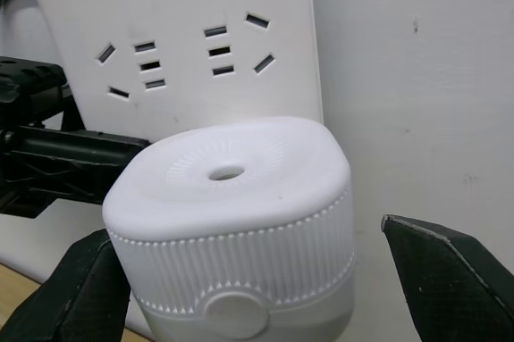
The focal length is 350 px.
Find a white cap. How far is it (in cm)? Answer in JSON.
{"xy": [229, 217], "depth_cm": 6.5}
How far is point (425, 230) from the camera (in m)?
0.081
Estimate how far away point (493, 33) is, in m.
0.130
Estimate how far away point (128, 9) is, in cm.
10.6
